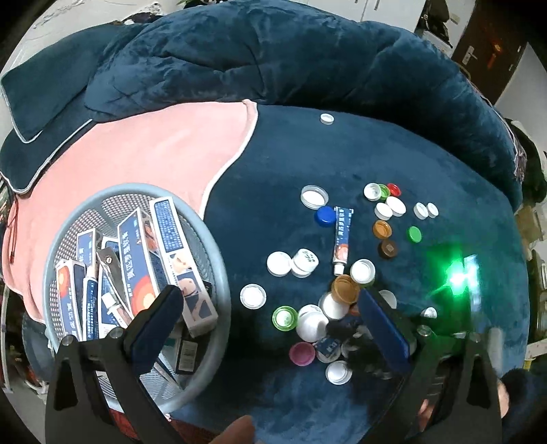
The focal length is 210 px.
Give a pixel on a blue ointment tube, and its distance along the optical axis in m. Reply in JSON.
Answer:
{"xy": [342, 235], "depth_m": 0.267}

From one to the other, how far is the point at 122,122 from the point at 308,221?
489 mm

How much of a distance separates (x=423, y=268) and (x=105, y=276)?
1.315 feet

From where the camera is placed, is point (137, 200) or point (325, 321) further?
point (325, 321)

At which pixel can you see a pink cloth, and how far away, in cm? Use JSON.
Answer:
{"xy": [144, 150], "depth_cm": 32.2}

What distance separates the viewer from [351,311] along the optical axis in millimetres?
217

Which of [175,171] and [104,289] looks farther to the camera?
[175,171]

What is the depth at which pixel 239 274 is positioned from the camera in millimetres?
241

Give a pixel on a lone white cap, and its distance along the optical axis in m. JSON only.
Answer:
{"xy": [327, 118], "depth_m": 0.402}

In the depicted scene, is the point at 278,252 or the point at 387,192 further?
the point at 387,192

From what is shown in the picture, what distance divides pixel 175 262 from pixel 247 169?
210 millimetres

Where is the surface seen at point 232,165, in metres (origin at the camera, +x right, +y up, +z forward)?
(-0.067, 0.098, 0.319)

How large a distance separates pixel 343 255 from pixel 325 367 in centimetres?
14.1

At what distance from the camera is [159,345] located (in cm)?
7.4

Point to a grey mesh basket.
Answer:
[205,246]

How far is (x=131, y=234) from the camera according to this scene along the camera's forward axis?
15.3 cm

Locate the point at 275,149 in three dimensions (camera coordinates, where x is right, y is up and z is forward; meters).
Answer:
(0.001, 0.135, 0.347)

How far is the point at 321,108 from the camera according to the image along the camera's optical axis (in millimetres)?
419

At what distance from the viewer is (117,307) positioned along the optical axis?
133 mm

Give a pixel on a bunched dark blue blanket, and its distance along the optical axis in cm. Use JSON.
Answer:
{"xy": [273, 58], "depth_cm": 33.3}

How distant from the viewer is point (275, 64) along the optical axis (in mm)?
344

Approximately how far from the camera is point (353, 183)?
32.5cm
